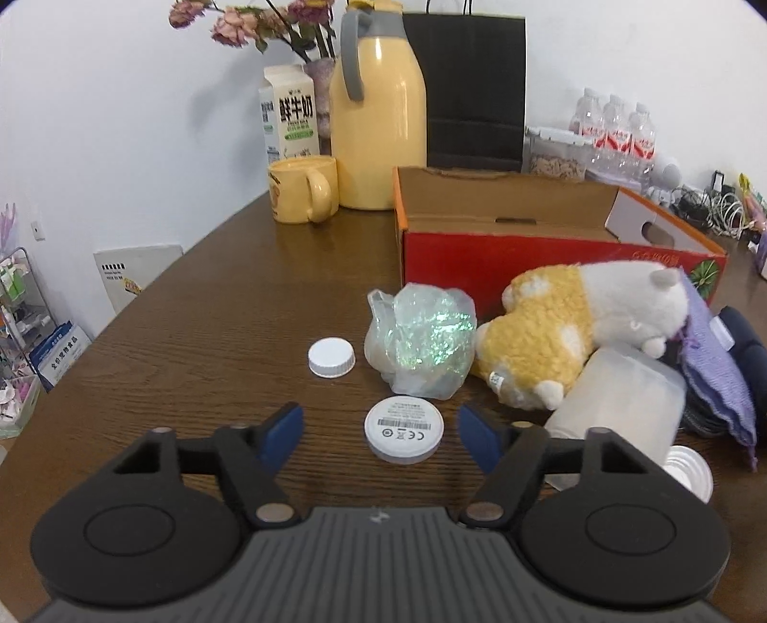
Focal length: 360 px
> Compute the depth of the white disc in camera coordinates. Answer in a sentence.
From the lens, the white disc is about 0.173 meters away.
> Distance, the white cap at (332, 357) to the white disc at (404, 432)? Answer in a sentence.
The distance of the white cap from the white disc is about 0.072 meters.
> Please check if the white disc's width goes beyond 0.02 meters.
yes
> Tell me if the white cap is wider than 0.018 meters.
yes
